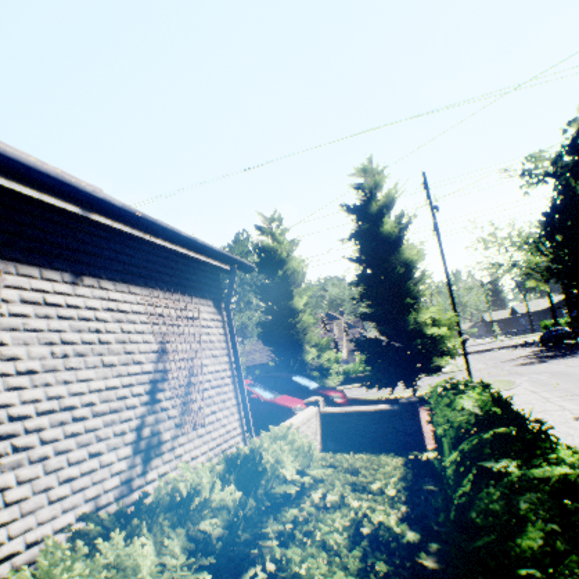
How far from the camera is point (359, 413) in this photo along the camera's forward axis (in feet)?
39.0

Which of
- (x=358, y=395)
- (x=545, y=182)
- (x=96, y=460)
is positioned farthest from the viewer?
(x=358, y=395)

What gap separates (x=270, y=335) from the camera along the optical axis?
24.1 meters

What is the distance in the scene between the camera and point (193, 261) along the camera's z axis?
22.0 ft

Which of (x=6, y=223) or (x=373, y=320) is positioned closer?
(x=6, y=223)

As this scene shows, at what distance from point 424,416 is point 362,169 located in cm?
1267

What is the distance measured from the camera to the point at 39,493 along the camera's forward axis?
3.11 metres

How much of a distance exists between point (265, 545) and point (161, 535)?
1.63m

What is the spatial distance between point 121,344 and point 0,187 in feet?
6.17

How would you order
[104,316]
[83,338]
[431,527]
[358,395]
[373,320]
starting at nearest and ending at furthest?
[83,338]
[104,316]
[431,527]
[373,320]
[358,395]

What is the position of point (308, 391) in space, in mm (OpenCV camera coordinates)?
(682, 4066, 17302)

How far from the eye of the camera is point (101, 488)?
374cm

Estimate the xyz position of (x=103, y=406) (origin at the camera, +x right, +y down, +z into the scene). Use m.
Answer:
(-1.81, 1.14, 4.04)

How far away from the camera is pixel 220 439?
20.5 ft

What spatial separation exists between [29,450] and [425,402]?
19617mm

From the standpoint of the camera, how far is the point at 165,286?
19.0ft

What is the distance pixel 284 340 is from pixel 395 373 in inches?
230

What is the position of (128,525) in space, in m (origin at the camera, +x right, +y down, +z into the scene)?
(-1.26, 1.85, 3.19)

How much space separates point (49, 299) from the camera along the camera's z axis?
373 centimetres

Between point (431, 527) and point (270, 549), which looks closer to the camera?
point (270, 549)

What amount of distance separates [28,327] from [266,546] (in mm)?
3319

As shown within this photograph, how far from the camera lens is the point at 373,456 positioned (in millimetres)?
10546

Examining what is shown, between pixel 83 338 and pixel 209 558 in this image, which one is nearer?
pixel 209 558
